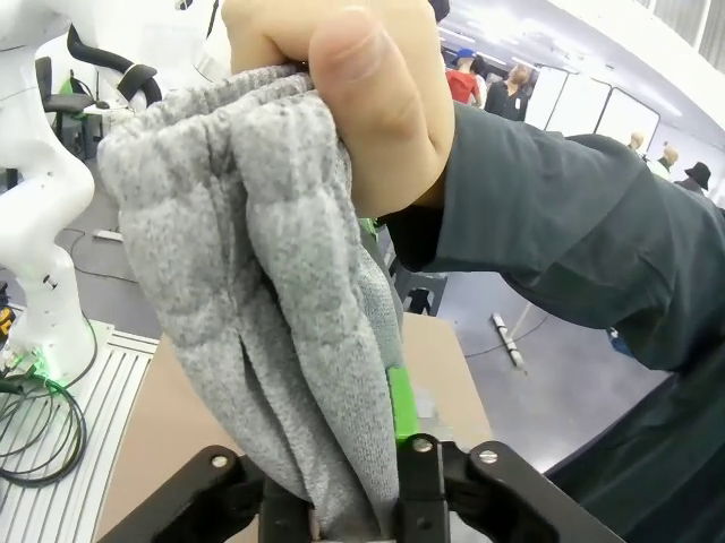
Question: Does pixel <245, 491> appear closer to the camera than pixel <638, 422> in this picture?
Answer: yes

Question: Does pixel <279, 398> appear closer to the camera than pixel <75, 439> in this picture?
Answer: yes

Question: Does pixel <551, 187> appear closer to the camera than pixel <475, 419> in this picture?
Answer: yes

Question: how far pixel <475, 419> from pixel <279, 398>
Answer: roughly 26.8 inches

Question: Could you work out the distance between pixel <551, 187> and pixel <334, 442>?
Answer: It comes to 6.6 inches.

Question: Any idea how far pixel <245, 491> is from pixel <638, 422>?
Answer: 20.2 inches or so.

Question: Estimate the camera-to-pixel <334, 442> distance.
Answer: Looks like 3.6 inches.

